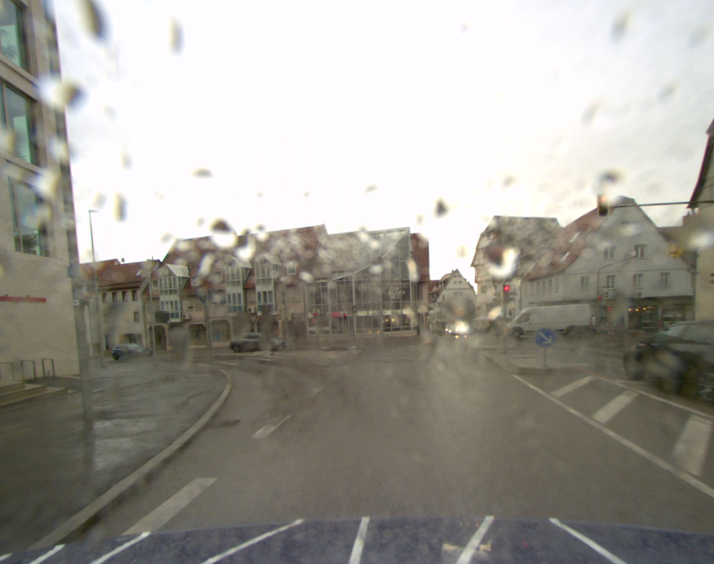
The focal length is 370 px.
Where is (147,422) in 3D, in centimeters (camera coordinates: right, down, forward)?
(-395, 265, 673)

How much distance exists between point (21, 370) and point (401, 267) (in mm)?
30690

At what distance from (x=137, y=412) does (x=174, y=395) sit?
2.02m

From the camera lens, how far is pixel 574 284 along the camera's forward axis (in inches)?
1314

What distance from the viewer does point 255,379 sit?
13.2 metres

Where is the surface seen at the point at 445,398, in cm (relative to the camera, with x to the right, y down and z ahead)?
(192, 253, 761)

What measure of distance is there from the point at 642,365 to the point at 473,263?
70.3 metres

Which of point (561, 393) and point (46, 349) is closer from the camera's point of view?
point (561, 393)

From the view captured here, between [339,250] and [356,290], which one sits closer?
[356,290]

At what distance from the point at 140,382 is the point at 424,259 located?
3566 cm

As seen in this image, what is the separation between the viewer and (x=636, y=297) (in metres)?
31.7

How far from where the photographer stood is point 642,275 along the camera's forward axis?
32.8 metres

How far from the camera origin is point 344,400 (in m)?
8.21

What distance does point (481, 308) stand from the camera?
74231 mm

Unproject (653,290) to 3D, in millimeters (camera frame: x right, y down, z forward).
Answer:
(26612, 816, 32348)

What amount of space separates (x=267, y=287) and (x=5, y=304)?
26356 mm

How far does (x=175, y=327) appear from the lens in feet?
161

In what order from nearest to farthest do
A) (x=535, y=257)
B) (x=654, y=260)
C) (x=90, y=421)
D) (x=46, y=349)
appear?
(x=90, y=421) < (x=46, y=349) < (x=654, y=260) < (x=535, y=257)

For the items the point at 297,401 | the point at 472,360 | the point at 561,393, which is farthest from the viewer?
the point at 472,360

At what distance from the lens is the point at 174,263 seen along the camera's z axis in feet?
163

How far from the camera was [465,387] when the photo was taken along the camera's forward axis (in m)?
8.79

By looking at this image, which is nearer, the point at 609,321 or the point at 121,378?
the point at 121,378

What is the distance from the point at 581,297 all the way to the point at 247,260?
35.1 m
